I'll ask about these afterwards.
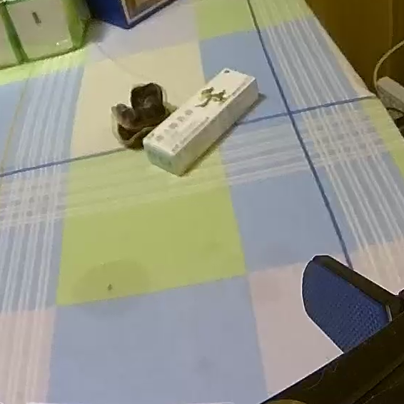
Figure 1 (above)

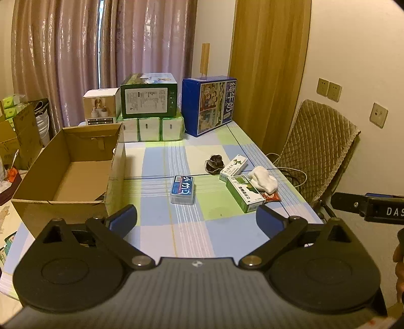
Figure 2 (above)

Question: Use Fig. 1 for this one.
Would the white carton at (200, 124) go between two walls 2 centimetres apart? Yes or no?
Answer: no

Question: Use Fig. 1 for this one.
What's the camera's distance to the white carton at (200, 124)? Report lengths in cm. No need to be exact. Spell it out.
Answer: forty-nine centimetres

